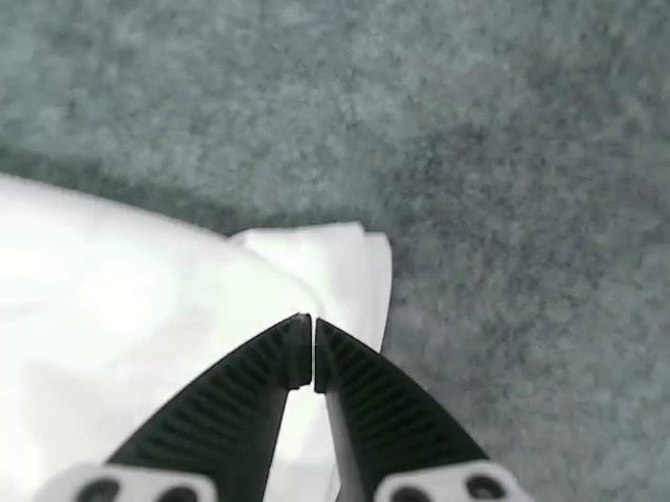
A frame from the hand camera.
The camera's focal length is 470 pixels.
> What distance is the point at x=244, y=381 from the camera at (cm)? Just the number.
10.2
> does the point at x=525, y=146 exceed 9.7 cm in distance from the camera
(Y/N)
Y
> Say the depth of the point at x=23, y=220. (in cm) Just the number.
14.4
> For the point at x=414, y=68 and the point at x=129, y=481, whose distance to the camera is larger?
point at x=414, y=68
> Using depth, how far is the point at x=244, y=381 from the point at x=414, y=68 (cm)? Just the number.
10.0
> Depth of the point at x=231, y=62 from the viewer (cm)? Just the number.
13.8
